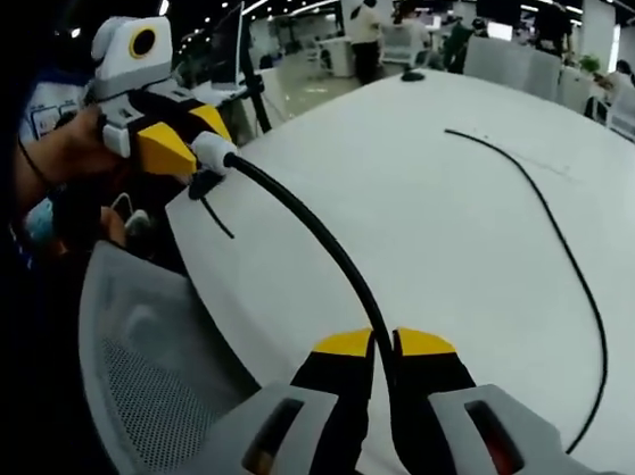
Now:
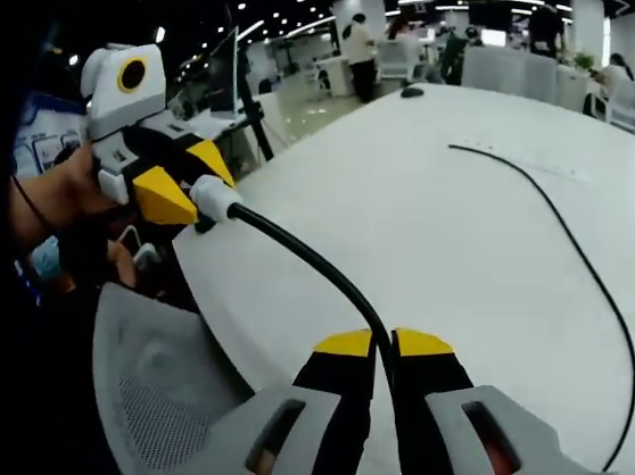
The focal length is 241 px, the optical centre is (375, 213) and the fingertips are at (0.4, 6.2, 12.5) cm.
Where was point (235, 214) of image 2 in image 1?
[232, 164]
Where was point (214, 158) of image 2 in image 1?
[215, 119]
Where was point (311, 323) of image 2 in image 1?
[300, 293]
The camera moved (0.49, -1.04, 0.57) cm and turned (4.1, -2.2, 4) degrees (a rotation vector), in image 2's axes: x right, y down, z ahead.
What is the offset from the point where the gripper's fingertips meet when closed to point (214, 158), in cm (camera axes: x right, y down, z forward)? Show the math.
In image 1: (215, 119)
Lens distortion: too large to triangulate
Depth by eye ≈ 13.1 cm
Right of the camera ≈ -10.7 cm
Down from the camera ≈ -3.7 cm
From the fingertips = (right, down, depth) − fingertips = (-10.7, -3.7, 13.1) − (0.4, 6.2, 12.5) = (-11.1, -9.9, 0.6) cm
Between the fingers? no
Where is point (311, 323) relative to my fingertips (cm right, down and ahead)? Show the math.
In image 1: (300, 293)
Lens distortion: too large to triangulate
Depth by eye ≈ 25.5 cm
Right of the camera ≈ -7.5 cm
Down from the camera ≈ 12.9 cm
From the fingertips = (right, down, depth) − fingertips = (-7.5, 12.9, 25.5) − (0.4, 6.2, 12.5) = (-7.9, 6.7, 13.0) cm
Between the fingers? no
